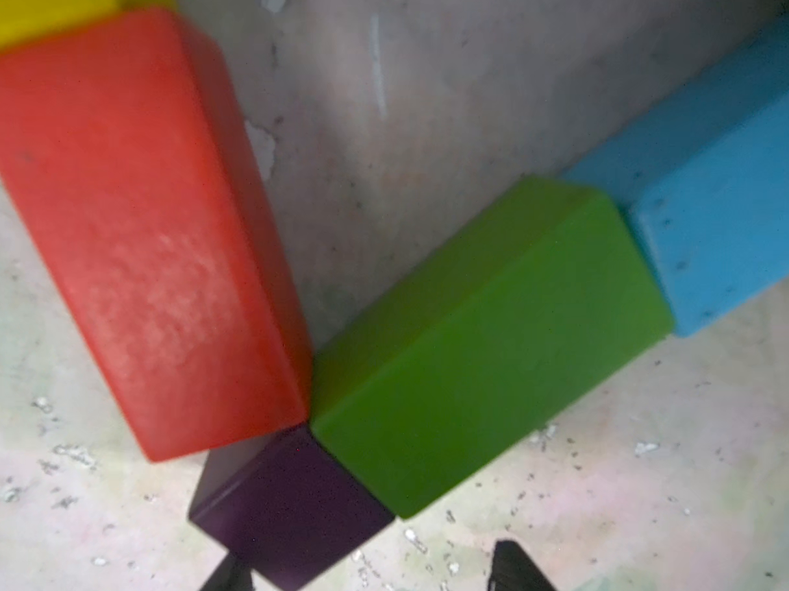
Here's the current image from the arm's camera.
need the TCP aimed at the purple cube at (290, 508), camera frame up or down?
=> up
The purple cube at (290, 508) sits on which side of the fingers, left or right?
=> left
